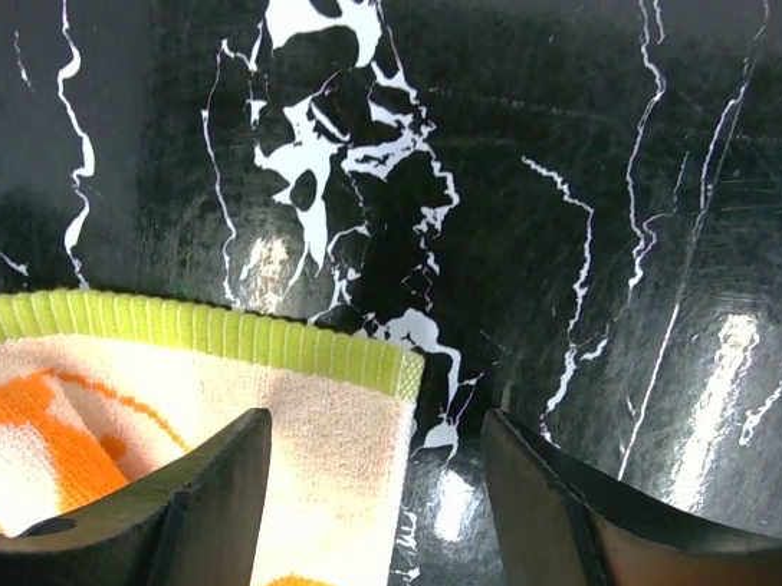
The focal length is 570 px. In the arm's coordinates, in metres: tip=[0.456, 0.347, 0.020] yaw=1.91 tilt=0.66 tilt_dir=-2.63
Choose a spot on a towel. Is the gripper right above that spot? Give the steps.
Towel: pixel (58, 395)
Where the gripper would land: (376, 421)
Gap right in the image ≈ -0.085 m
Gap up in the image ≈ 0.008 m
Image right, in the arm's axes = (cos(yaw), sin(yaw)) = (cos(1.91), sin(1.91)) = (-0.333, 0.943)
Image up, in the arm's axes = (-sin(yaw), cos(yaw)) = (-0.943, -0.333)
Move = gap right · image right + gap up · image up = -0.085 · (-0.333, 0.943) + 0.008 · (-0.943, -0.333) = (0.021, -0.083) m
Target = tip + move = (0.456, 0.347) + (0.021, -0.083) = (0.477, 0.264) m
Length of the move = √(0.021² + (-0.083)²) = 0.086 m
Lined up (within 0.02 m)? 0.086 ≥ 0.02, so no
